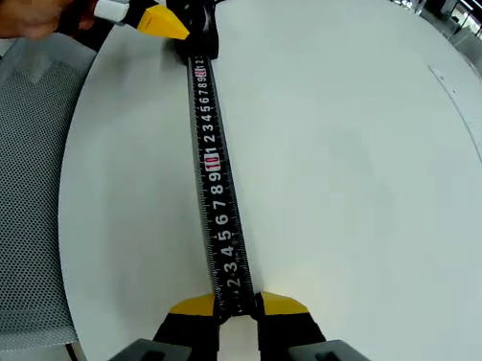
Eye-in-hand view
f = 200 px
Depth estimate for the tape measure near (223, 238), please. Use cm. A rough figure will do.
12 centimetres.

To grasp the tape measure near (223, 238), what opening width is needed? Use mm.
23 millimetres.

